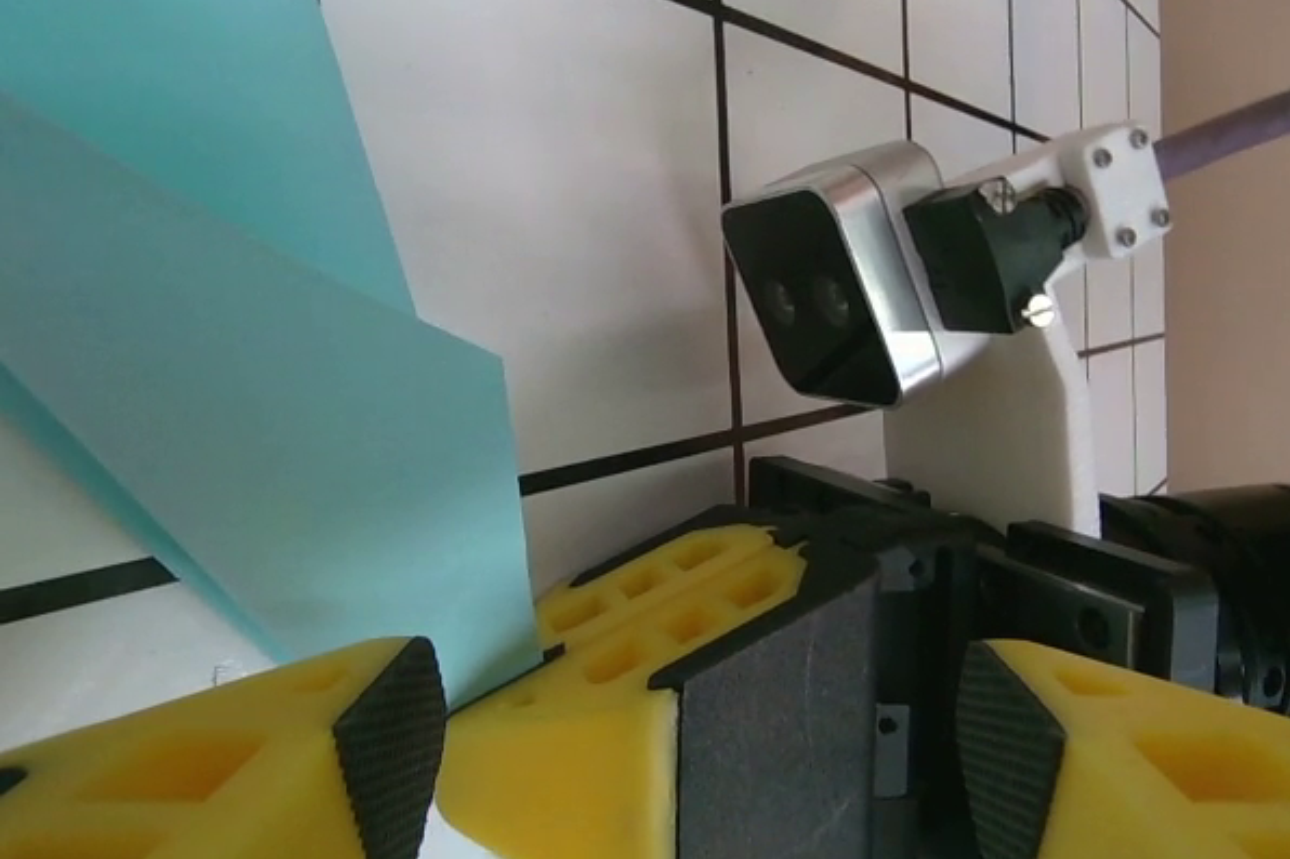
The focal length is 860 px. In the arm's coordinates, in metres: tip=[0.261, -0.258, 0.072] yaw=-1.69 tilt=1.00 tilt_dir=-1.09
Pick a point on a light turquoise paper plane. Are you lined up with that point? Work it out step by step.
Light turquoise paper plane: pixel (165, 42)
Going straight down, the gripper lands at: (435, 609)
Offset right in the picture ≈ -0.033 m
Offset up in the picture ≈ 0.077 m
Picture right, in the arm's axes = (cos(yaw), sin(yaw)) = (cos(-1.69), sin(-1.69)) = (-0.119, -0.993)
Picture up, in the arm's axes = (-sin(yaw), cos(yaw)) = (0.993, -0.119)
Move = offset right * picture right + offset up * picture up = -0.033 * (-0.119, -0.993) + 0.077 * (0.993, -0.119) = (0.080, 0.024) m
Target = tip + move = (0.261, -0.258) + (0.080, 0.024) = (0.341, -0.234) m
Length of the move = sqrt(0.080^2 + 0.024^2) = 0.084 m
Lined up (within 0.02 m)? 0.084 >= 0.02, so no
